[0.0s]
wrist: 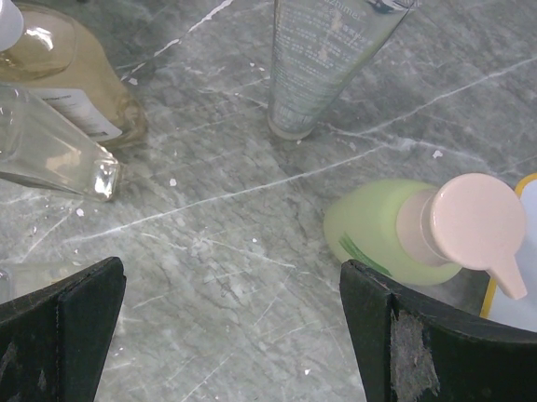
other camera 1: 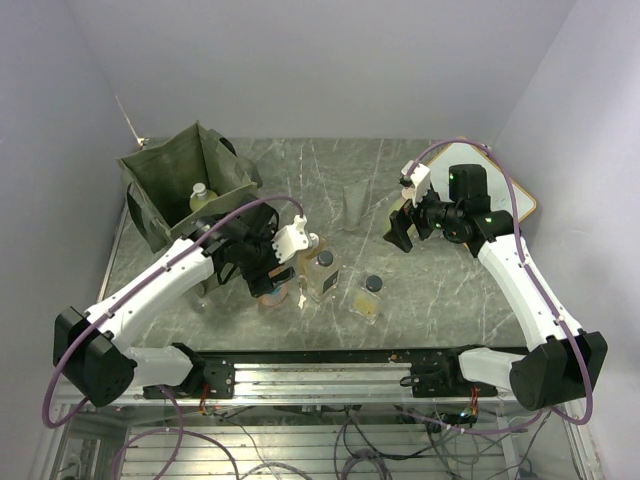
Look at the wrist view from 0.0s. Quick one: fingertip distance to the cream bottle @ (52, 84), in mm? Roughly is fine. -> About 176 millimeters straight-line.
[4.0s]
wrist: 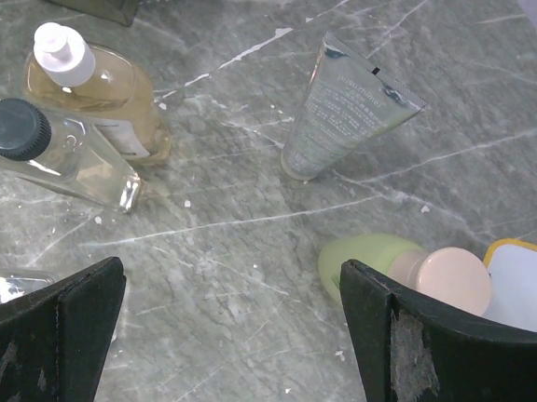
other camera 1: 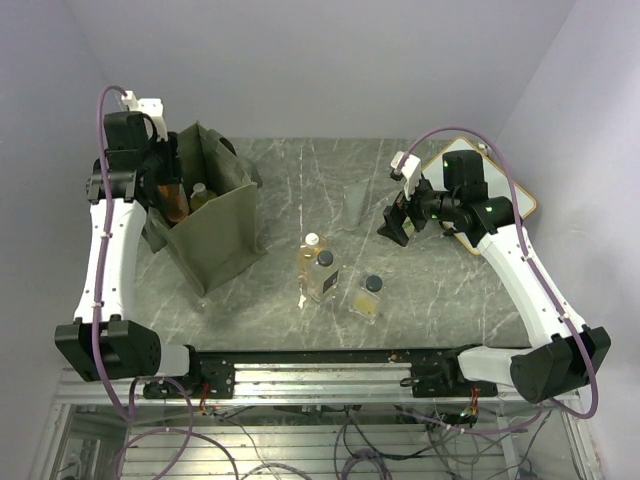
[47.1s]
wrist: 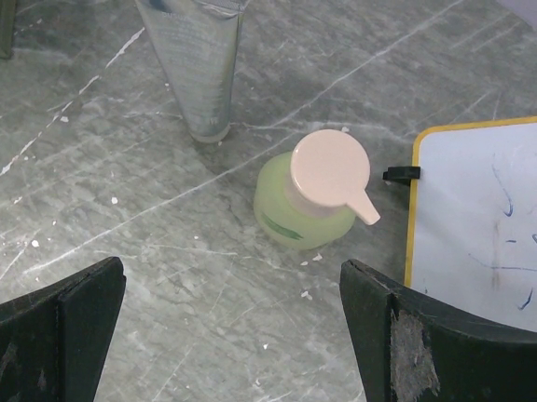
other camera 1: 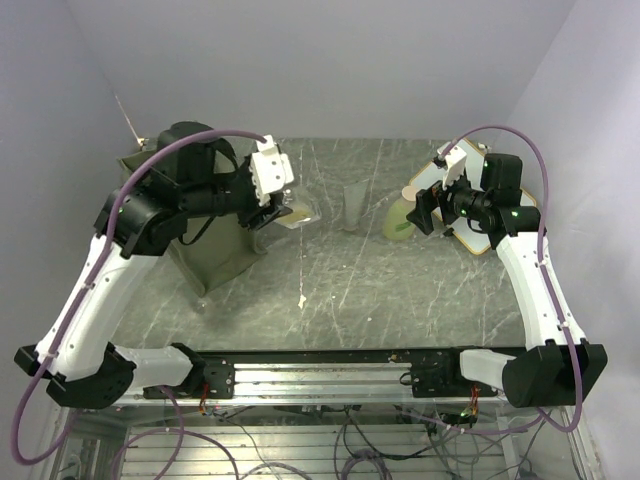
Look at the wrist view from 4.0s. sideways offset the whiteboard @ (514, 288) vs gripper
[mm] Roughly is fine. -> It's 274 millimeters to the right.
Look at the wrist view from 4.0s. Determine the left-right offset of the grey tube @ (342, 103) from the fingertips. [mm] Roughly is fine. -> About 70 millimeters to the right.
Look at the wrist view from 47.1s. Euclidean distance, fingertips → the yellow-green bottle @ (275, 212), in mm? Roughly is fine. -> 139 millimeters.
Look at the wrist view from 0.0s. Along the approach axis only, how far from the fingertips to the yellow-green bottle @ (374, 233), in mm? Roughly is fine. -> 65 millimeters ahead.
